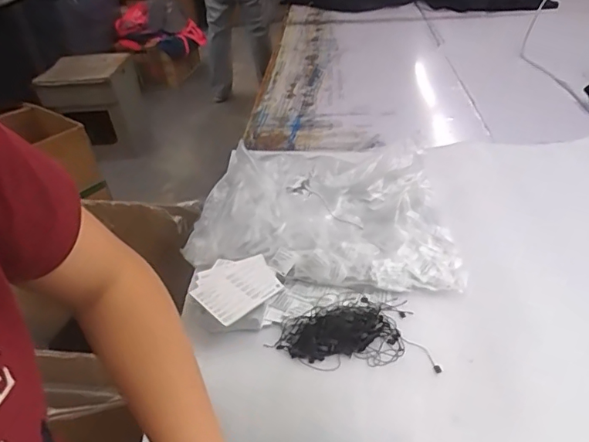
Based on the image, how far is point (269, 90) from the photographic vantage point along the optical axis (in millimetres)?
1517

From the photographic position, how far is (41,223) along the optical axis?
0.310m

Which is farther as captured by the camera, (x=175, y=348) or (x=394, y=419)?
(x=394, y=419)

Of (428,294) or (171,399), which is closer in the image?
(171,399)

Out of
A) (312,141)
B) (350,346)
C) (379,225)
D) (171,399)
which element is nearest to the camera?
(171,399)

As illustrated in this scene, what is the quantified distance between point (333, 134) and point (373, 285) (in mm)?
574

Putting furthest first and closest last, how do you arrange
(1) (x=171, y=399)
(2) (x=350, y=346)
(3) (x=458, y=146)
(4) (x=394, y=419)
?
(3) (x=458, y=146) → (2) (x=350, y=346) → (4) (x=394, y=419) → (1) (x=171, y=399)

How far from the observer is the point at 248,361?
646 millimetres

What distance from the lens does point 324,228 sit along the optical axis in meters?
0.820

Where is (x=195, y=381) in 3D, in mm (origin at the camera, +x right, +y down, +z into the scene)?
(-78, 127, 397)

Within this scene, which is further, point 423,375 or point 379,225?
point 379,225

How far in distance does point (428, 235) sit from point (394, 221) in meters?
0.064

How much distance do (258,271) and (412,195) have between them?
346 millimetres

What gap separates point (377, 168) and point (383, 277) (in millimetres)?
264

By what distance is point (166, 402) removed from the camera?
379mm

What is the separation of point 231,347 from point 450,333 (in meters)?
0.303

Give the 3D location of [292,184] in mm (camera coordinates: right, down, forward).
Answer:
(-4, -68, 917)

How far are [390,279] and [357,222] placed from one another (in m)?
0.143

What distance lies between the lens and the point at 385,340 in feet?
2.185

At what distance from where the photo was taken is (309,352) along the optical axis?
2.160 feet

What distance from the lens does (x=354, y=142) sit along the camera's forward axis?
1.178 meters

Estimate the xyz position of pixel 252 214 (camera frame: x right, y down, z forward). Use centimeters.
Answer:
(-7.1, -1.1, 85.5)

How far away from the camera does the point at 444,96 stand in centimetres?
164.8
